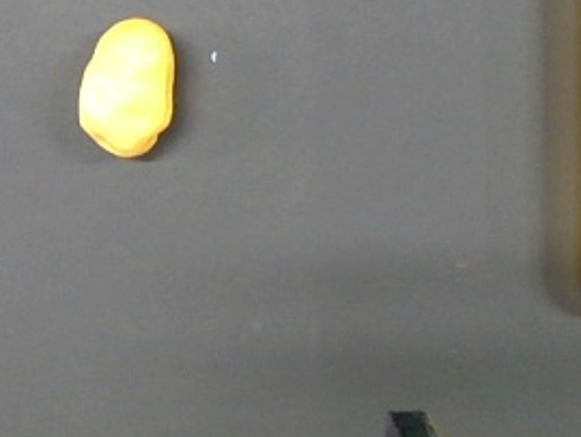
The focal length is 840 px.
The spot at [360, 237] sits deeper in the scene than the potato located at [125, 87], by 8.7 cm.
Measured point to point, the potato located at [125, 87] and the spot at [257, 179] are 12.3 cm apart.
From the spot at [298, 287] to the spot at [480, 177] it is 15.3 cm.
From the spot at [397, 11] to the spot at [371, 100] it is 6.4 cm.
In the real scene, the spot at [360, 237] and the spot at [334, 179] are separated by 4.7 cm, point to point.
